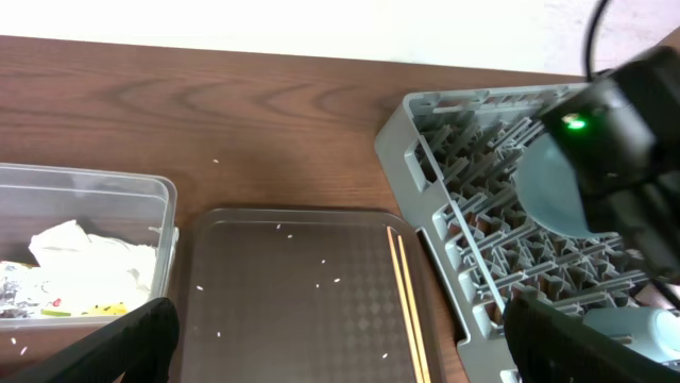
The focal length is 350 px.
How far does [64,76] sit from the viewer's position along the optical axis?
45.5 cm

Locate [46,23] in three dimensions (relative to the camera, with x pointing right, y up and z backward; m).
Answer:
(-0.398, 0.225, -0.459)

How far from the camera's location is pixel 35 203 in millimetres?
342

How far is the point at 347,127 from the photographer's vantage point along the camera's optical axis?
1.811 ft

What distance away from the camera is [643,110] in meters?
0.178

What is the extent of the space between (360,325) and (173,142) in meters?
0.336

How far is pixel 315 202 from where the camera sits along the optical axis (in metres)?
0.474

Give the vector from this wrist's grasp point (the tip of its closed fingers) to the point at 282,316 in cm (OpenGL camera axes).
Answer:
(-6.8, -10.8, -29.6)

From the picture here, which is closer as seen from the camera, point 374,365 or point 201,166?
point 374,365

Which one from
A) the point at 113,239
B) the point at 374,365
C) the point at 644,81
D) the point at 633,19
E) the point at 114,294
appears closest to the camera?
the point at 644,81

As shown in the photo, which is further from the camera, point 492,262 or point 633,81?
point 492,262

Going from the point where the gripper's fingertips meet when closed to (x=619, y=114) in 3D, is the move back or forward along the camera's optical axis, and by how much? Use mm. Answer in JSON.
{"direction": "forward", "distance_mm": 88}

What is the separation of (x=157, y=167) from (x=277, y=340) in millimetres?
259

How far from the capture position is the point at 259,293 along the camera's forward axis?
1.299 feet

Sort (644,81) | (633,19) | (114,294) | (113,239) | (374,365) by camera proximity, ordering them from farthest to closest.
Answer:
(633,19) > (374,365) > (113,239) > (114,294) > (644,81)

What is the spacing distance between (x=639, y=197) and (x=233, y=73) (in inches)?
20.31

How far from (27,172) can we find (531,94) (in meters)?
0.679

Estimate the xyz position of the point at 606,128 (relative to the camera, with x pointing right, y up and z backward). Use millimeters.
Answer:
(145, 35, -188)

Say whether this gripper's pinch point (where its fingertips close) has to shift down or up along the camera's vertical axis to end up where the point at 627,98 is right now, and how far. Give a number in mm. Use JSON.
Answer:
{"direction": "up", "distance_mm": 83}

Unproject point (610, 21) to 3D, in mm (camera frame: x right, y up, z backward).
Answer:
(536, 340, -683)

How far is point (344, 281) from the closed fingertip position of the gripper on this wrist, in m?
0.344

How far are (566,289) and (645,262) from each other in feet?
1.155

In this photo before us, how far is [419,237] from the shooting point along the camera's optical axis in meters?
0.478

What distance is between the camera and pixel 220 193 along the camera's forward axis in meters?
0.441

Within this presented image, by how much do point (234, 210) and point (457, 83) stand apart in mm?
499

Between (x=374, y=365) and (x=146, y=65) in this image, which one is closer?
(x=374, y=365)

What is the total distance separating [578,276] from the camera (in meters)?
0.518
